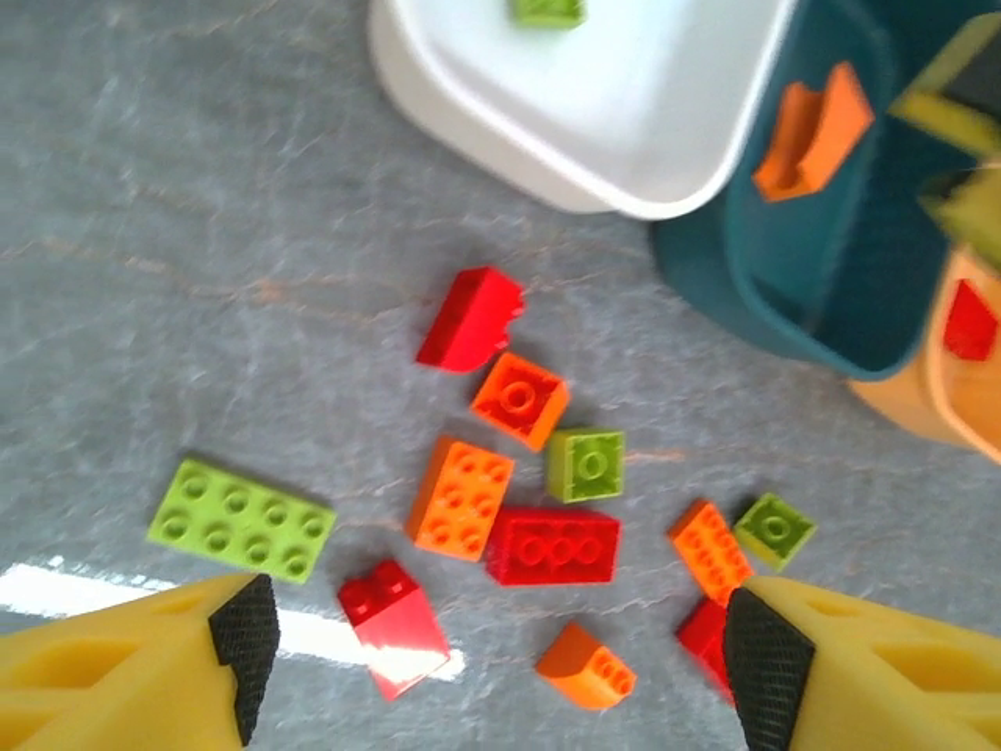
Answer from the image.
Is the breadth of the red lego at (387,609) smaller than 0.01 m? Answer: No
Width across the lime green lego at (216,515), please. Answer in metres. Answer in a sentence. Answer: To grasp the lime green lego at (216,515), the gripper must open about 0.031 m.
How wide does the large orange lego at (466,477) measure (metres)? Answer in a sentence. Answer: The breadth of the large orange lego at (466,477) is about 0.035 m.
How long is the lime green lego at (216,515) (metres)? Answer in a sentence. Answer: A ruler laid along the lime green lego at (216,515) would read about 0.063 m.
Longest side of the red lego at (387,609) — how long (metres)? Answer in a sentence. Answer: Physically, the red lego at (387,609) is about 0.048 m in length.
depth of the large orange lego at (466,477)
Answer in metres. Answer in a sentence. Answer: Looking through the camera, the large orange lego at (466,477) is about 0.269 m away.
